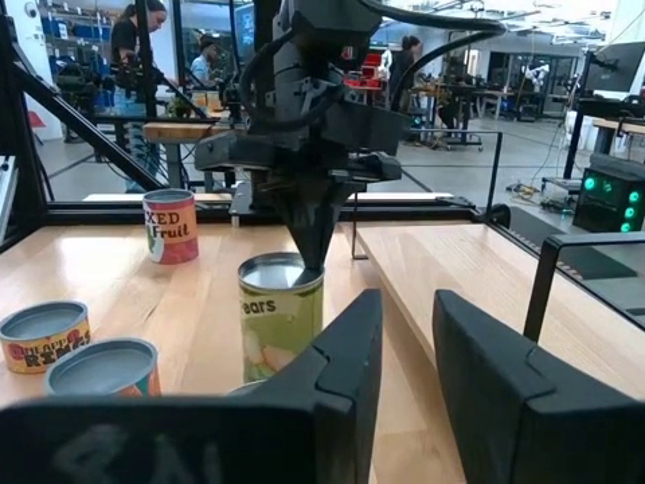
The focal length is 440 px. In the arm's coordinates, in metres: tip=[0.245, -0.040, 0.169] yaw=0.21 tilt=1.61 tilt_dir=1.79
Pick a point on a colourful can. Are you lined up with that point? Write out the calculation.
Colourful can: pixel (40, 331)
Where the gripper would land if lowered vertically: below the image
Error right in the image ≈ -0.292 m
Error up in the image ≈ 0.233 m
Image right, in the arm's axes = (cos(yaw), sin(yaw)) = (cos(0.21), sin(0.21)) = (0.978, 0.208)
Image up, in the arm's axes = (-sin(yaw), cos(yaw)) = (-0.208, 0.978)
Move = error right × image right + error up × image up = -0.292 × (0.978, 0.208) + 0.233 × (-0.208, 0.978) = (-0.334, 0.167) m
Goal = tip + move = (0.245, -0.040) + (-0.334, 0.167) = (-0.089, 0.127) m
Distance to move = √((-0.334)² + 0.167²) = 0.373 m
Lined up (within 0.02 m)? 0.373 ≥ 0.02, so no
